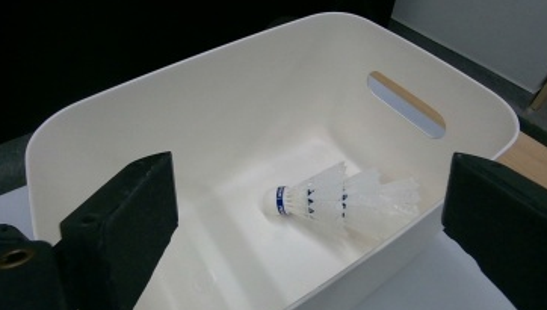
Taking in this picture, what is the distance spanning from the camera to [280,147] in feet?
1.158

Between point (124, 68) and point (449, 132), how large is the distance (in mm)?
1029

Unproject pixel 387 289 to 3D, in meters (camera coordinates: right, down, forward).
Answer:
(0.095, 0.111, 0.271)

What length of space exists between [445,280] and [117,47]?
1.021 m

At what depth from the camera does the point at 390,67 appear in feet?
0.860

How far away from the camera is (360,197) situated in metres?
0.273

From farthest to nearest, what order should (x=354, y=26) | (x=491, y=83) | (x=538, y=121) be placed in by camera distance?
(x=491, y=83), (x=538, y=121), (x=354, y=26)

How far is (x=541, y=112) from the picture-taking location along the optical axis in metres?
1.248

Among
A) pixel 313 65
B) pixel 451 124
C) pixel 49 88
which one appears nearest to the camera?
pixel 451 124

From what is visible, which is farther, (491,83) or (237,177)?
(491,83)

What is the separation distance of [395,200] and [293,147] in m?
0.129

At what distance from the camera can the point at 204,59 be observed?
246mm

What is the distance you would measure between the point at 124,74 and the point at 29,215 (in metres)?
0.820

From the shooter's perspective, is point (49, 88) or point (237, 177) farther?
point (49, 88)

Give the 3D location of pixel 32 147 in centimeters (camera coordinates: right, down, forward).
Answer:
(-13.7, -0.4, 18.8)

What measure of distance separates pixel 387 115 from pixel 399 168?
0.171 feet

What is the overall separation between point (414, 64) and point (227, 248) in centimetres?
21.6

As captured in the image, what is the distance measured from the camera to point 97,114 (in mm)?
222

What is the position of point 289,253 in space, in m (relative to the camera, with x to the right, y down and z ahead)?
(0.014, 0.086, 0.290)

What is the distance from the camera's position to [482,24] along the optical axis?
122.9cm

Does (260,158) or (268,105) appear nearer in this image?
(268,105)

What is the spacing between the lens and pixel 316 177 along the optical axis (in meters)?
0.289

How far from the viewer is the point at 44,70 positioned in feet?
3.073
